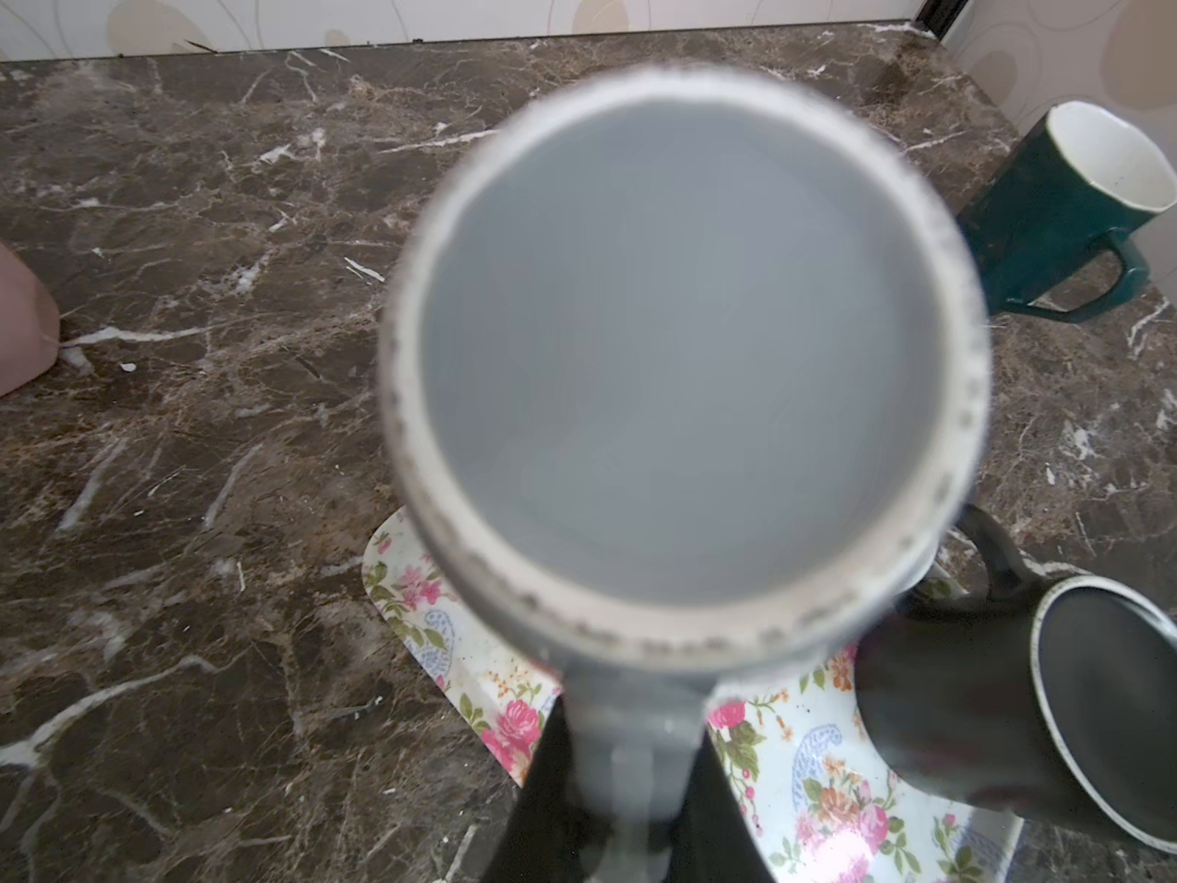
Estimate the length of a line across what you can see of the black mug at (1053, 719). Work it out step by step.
True span: about 9.1 cm
Edge pixels: (1006, 811), (1124, 585)
Apparent span = sqrt((1124 - 1006)^2 + (811 - 585)^2) = 255 px
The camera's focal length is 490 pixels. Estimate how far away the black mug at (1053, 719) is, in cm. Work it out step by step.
Distance = focal length * true span / apparent span = 490 * 9.1 / 255 = 17.5 cm
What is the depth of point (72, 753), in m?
0.18
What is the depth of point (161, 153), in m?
0.29
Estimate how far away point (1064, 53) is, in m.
0.51
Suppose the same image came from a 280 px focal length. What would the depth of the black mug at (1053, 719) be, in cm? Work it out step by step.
Distance = focal length * true span / apparent span = 280 * 9.1 / 255 = 10.0 cm
